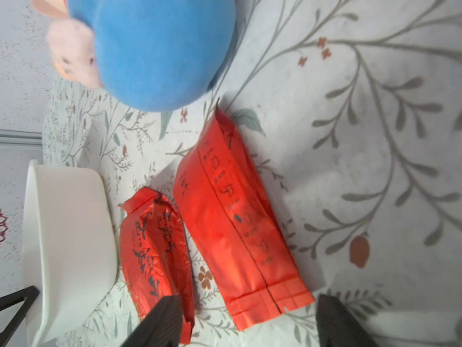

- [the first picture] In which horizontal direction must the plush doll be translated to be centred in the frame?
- Right.
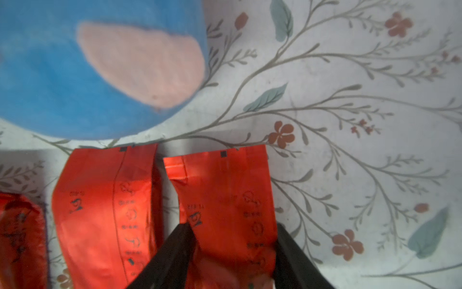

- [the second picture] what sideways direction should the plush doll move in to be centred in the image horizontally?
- Right.
